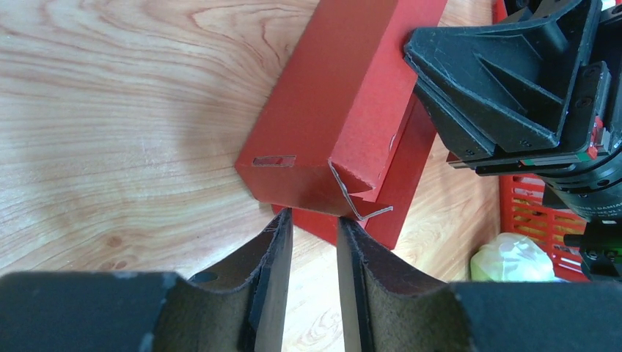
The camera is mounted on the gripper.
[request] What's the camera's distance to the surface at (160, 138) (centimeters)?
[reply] ~14.6 centimeters.
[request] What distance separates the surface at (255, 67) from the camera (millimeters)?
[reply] ~176 millimeters.
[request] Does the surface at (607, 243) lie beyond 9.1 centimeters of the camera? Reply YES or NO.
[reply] YES.
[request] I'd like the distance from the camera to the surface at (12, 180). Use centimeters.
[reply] ~11.4 centimeters.
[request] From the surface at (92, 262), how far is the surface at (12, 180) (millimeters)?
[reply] ~42 millimeters.
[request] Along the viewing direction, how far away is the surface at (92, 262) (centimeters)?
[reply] ~13.2 centimeters.
